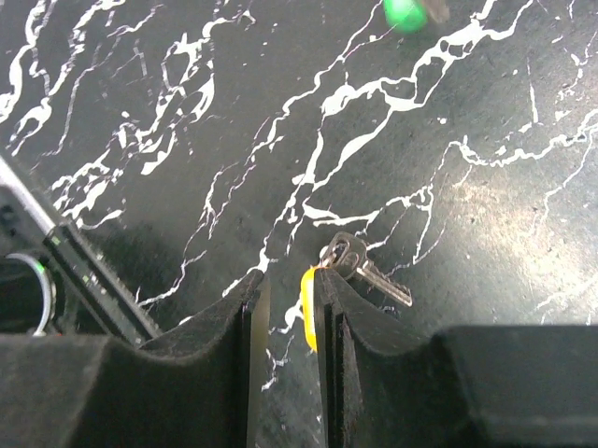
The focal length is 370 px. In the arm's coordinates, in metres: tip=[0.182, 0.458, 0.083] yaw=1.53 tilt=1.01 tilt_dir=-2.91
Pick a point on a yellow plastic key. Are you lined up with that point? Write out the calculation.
Yellow plastic key: pixel (306, 275)
Spot straight below the gripper: (324, 265)
Error right in the image ≈ -0.010 m
Error up in the image ≈ -0.005 m
Image right, in the arm's axes = (cos(yaw), sin(yaw)) = (cos(1.53), sin(1.53)) = (0.041, 0.999)
Image up, in the arm's axes = (-sin(yaw), cos(yaw)) = (-0.999, 0.041)
Move = error right · image right + error up · image up = -0.010 · (0.041, 0.999) + (-0.005) · (-0.999, 0.041) = (0.005, -0.010) m
New position = tip + move = (0.182, 0.458) + (0.005, -0.010) = (0.187, 0.448) m
Distance to move = √(0.005² + (-0.010)²) = 0.011 m
Lined up (within 0.02 m)? 0.011 < 0.02, so yes
